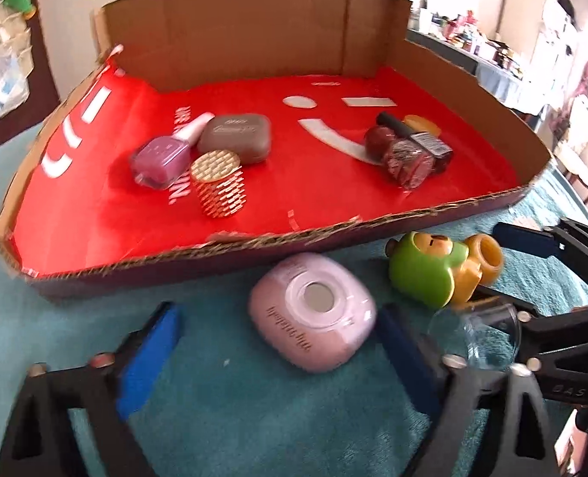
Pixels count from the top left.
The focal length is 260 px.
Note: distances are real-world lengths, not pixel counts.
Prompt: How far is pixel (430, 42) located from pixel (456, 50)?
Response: 0.183 m.

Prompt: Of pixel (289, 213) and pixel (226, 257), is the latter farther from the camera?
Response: No.

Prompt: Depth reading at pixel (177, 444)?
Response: 0.078 m.

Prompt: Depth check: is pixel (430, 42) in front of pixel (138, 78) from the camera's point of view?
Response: No.

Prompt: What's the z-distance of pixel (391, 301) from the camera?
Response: 0.129 m.

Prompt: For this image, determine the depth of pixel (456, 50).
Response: 0.812 m.

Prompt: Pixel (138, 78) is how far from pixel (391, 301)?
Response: 0.331 m.

